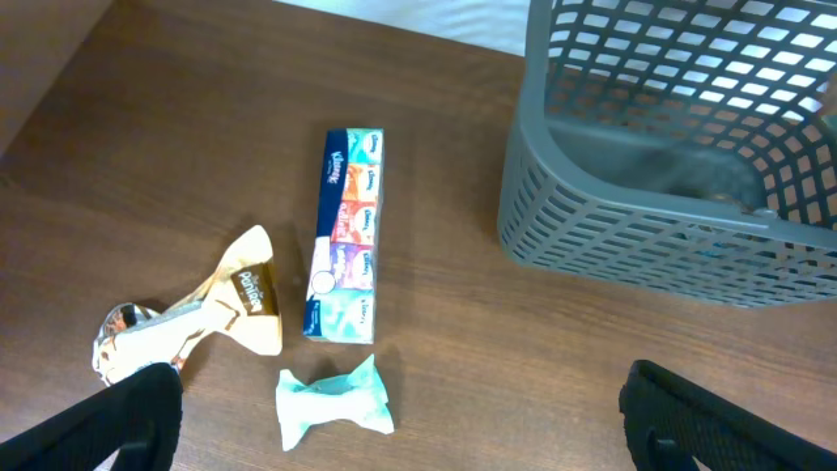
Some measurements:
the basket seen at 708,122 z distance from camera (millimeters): 570
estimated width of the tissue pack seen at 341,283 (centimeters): 7
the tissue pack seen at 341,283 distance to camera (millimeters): 470
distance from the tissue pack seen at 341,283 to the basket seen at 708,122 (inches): 21
